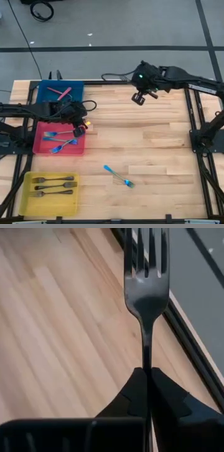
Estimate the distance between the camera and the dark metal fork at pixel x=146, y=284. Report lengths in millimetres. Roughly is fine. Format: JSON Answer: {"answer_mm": 104}
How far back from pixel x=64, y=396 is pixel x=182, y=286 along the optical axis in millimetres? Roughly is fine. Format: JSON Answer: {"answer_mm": 1037}
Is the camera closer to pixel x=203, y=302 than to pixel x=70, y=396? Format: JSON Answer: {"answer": false}
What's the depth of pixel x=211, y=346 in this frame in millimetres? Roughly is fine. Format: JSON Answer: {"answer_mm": 1277}
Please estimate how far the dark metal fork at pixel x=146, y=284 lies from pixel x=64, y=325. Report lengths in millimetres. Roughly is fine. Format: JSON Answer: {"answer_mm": 232}
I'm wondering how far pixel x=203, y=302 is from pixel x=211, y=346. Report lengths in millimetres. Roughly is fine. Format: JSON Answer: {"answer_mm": 311}
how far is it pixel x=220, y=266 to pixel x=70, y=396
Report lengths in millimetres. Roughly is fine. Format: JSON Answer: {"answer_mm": 1556}
